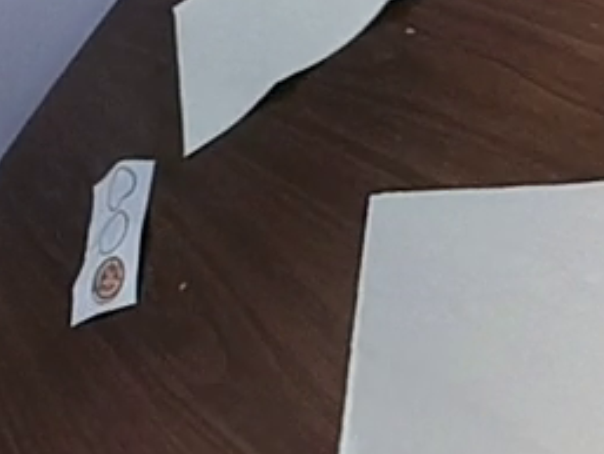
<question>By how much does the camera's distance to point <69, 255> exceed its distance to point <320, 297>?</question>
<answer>roughly 6.9 in</answer>
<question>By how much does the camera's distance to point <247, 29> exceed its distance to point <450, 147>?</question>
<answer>roughly 6.7 in</answer>
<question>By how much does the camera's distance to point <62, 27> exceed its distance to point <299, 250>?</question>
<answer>roughly 14.3 in</answer>
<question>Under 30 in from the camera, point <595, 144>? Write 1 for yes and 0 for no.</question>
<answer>1</answer>
